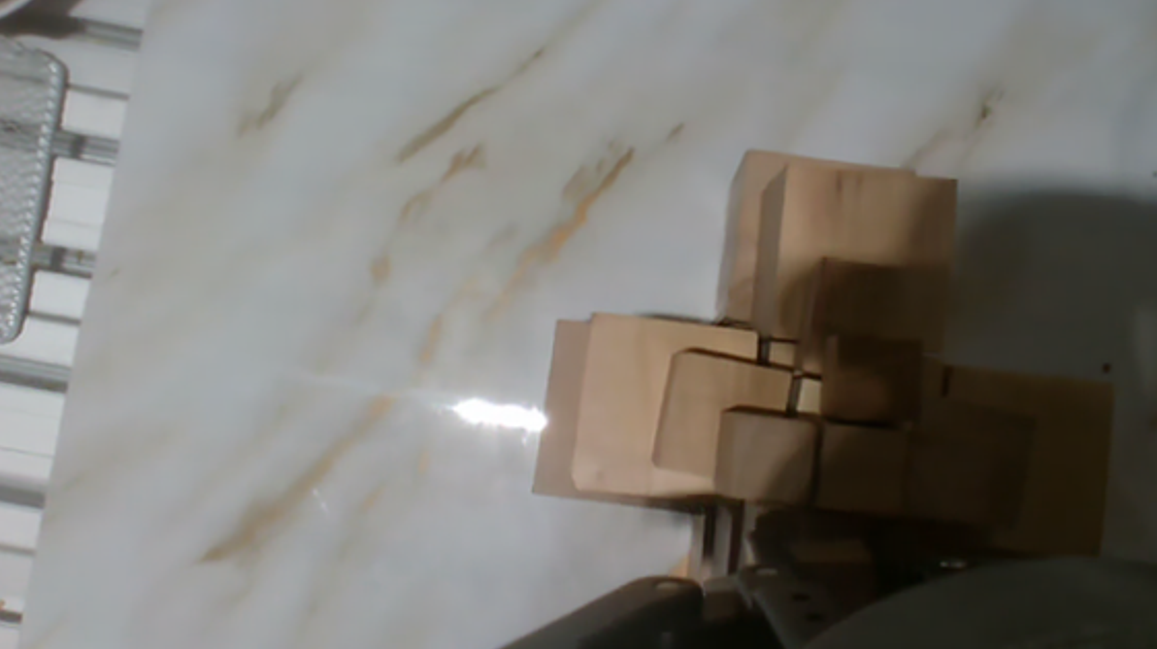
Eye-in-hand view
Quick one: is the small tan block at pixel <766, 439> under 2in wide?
Yes.
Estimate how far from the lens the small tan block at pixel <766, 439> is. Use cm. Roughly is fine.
~21cm.
